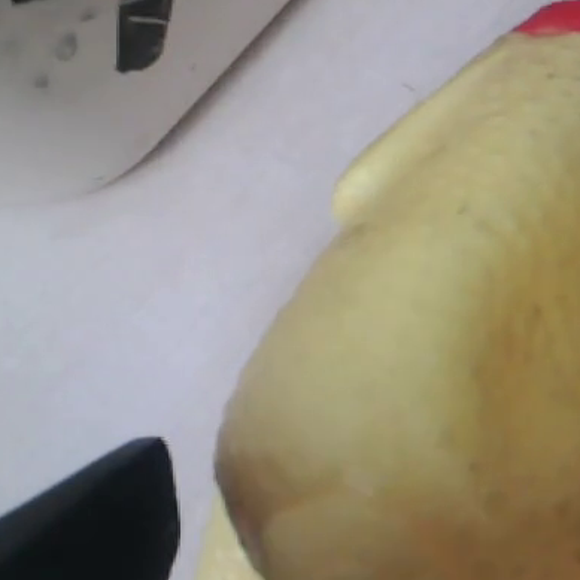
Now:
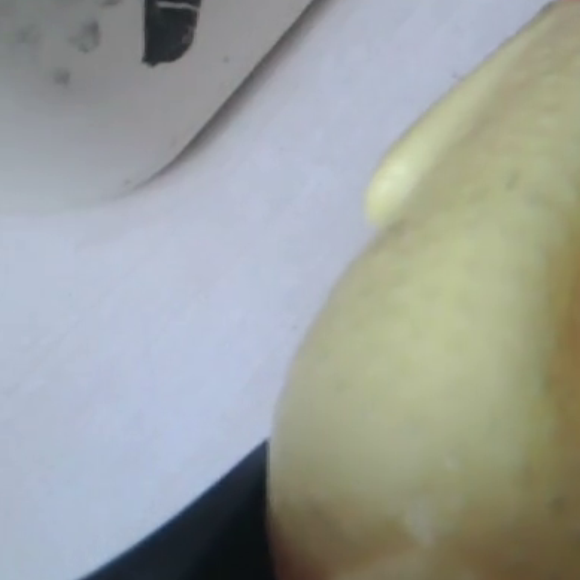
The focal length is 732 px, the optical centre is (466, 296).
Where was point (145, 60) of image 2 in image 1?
[117, 68]
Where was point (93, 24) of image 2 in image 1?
[70, 36]
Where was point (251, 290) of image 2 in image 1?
[216, 277]
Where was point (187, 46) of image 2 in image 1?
[157, 56]
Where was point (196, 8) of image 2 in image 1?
[165, 22]
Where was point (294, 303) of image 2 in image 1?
[255, 289]
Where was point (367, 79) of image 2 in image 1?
[324, 86]
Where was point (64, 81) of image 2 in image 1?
[43, 86]
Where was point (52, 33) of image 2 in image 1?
[35, 44]
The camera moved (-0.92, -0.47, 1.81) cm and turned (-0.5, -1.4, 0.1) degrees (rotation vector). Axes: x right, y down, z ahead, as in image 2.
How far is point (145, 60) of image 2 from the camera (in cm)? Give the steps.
In image 1: (117, 68)
Lens distortion: small
With the camera's turn undone = (117, 68) rotated by (0.5, 1.4, -0.1) degrees = (137, 64)
Shift in x = 137 − 145 = -8 px, too small to triangulate
Depth by eye ≈ 14.4 cm
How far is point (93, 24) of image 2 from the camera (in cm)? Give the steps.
In image 1: (70, 36)
Lens distortion: small
With the camera's turn undone = (70, 36) rotated by (0.5, 1.4, -0.1) degrees = (91, 33)
Shift in y = 33 − 24 = 9 px, too small to triangulate
Depth by eye ≈ 12.7 cm
